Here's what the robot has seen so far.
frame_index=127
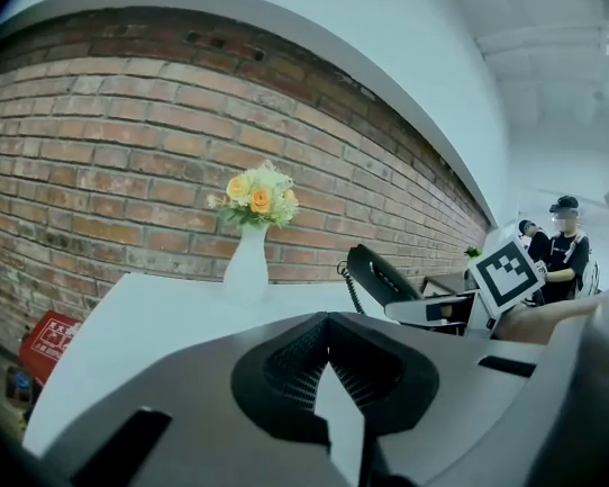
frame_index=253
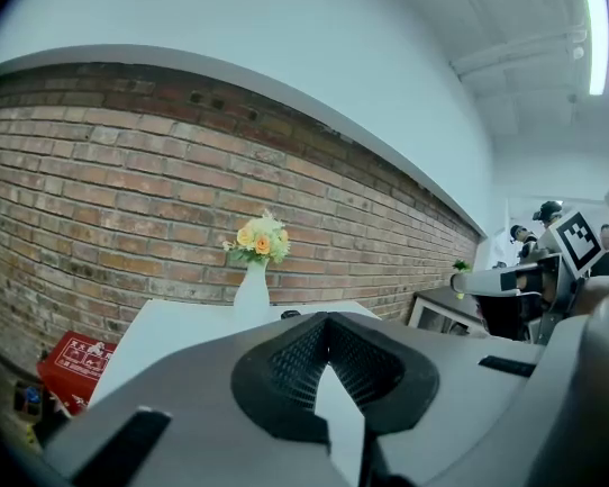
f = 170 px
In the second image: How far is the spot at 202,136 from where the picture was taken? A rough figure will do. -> approximately 41 cm
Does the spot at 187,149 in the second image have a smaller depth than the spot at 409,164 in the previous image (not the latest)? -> yes
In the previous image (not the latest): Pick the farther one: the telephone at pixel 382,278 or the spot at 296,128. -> the spot at 296,128
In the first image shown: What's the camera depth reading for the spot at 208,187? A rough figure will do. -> approximately 37 cm
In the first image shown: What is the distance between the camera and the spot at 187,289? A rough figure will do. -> approximately 37 cm
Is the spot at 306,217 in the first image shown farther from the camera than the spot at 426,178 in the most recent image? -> no
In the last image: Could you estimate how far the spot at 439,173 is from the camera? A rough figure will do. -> approximately 71 cm
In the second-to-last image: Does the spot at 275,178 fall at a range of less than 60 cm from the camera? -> yes
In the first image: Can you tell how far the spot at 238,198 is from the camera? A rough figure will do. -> approximately 25 cm
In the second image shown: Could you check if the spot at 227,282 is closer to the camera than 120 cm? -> yes
